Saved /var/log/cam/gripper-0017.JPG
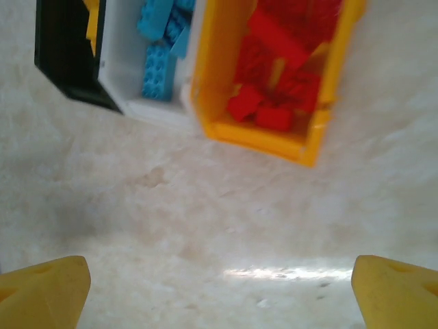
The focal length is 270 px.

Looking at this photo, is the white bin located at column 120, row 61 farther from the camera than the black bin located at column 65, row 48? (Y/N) N
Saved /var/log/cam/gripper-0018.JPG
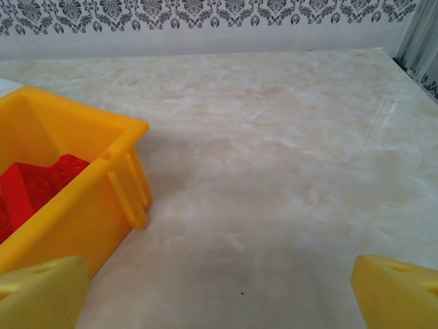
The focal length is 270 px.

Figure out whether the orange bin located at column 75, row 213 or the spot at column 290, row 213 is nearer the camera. The orange bin located at column 75, row 213
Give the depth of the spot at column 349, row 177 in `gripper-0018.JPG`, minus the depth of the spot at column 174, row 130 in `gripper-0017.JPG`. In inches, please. -4.7 in
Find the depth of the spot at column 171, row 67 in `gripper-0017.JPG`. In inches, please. 13.1 in
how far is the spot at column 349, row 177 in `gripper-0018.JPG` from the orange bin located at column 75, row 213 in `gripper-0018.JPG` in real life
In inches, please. 8.4 in
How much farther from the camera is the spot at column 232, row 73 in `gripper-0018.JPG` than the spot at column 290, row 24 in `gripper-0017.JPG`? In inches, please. 4.8 in
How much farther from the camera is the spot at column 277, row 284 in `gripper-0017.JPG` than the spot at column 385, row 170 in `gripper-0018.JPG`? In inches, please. 3.1 in
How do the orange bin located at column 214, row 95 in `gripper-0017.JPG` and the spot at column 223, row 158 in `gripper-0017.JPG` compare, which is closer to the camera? The orange bin located at column 214, row 95 in `gripper-0017.JPG`
